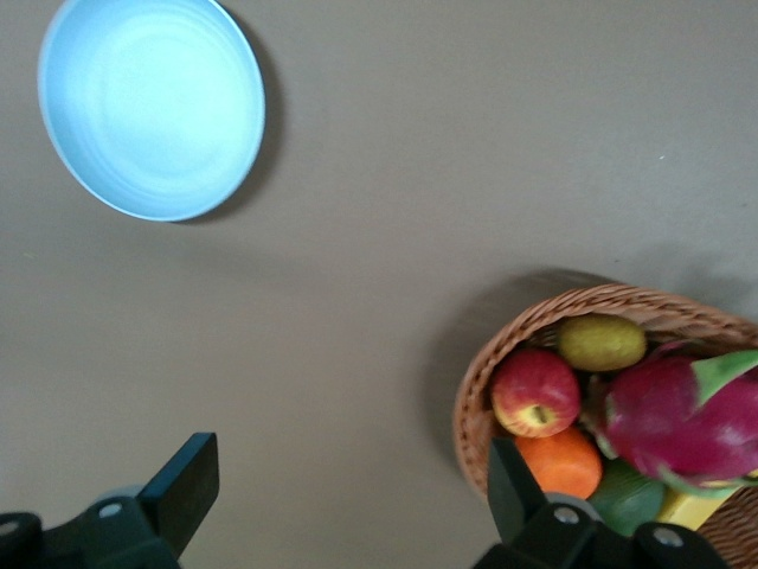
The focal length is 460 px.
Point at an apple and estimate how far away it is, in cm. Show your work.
Position in the image: (534, 394)
Edges: (490, 393), (580, 393)
Span in pixels = 580 - 490 = 90 px
Physical span: about 7.1 cm
Distance from the camera = focal length * physical span / span in pixels = 460 * 7.1 / 90 = 36.3 cm
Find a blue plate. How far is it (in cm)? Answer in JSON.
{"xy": [152, 107], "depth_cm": 40.5}
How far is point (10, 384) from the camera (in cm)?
49.6
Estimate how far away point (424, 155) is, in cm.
40.2
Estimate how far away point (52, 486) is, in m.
0.53
